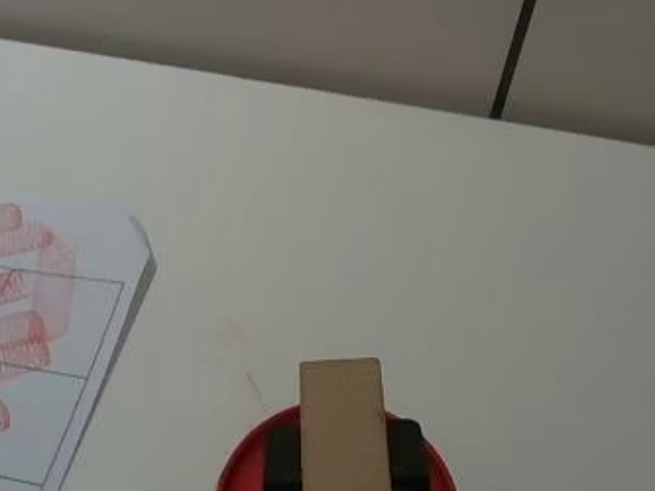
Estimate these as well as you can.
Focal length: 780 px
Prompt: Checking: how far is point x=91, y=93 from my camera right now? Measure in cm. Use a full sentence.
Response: Relative to the camera, point x=91, y=93 sits at a depth of 31.1 centimetres.

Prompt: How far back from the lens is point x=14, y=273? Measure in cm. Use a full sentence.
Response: The distance between the camera and point x=14, y=273 comes out to 25.4 centimetres.

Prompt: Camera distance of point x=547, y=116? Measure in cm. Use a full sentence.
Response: The camera depth at point x=547, y=116 is 32.6 centimetres.

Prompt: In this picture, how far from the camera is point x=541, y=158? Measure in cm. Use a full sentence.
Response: Along the camera's viewing axis, point x=541, y=158 is 30.1 centimetres out.

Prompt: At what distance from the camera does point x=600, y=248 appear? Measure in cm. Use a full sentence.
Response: In this image, the depth of point x=600, y=248 is roughly 27.6 centimetres.

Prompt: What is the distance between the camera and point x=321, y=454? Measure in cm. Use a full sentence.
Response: The range from the camera to point x=321, y=454 is 15.8 centimetres.

